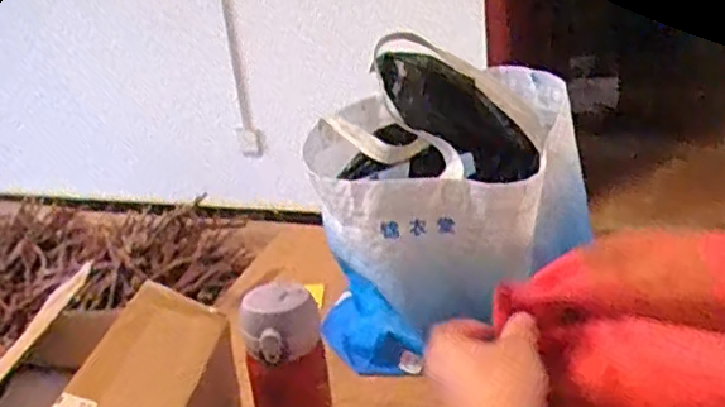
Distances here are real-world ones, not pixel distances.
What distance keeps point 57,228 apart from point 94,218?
0.674ft

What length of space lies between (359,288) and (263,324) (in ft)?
0.83

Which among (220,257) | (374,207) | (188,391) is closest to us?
(188,391)

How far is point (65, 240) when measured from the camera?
2.44 metres

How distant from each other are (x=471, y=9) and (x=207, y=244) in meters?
1.15

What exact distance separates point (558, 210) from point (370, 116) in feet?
0.81

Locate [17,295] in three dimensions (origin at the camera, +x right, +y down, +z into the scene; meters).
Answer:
(-1.223, 0.324, 2.660)

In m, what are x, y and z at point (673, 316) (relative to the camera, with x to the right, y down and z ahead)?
(0.177, 0.064, 0.427)

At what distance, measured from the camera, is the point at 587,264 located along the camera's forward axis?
48.5 cm

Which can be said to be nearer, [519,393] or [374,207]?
[519,393]

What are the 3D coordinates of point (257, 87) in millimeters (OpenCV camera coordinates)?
(-385, -422, 2741)

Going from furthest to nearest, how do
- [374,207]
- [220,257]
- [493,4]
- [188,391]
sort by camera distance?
[220,257] > [493,4] > [374,207] > [188,391]

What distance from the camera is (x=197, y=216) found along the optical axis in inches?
99.66

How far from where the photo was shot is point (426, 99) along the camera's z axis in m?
0.68

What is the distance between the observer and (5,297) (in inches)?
101.45

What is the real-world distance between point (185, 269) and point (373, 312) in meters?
1.78

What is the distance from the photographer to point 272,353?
581 millimetres

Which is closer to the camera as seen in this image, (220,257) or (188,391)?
(188,391)

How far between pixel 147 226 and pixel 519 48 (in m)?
1.33

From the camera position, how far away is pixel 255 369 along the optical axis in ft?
1.94

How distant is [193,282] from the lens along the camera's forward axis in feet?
8.15

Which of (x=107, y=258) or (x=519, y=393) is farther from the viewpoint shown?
(x=107, y=258)

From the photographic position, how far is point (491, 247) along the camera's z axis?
25.65 inches
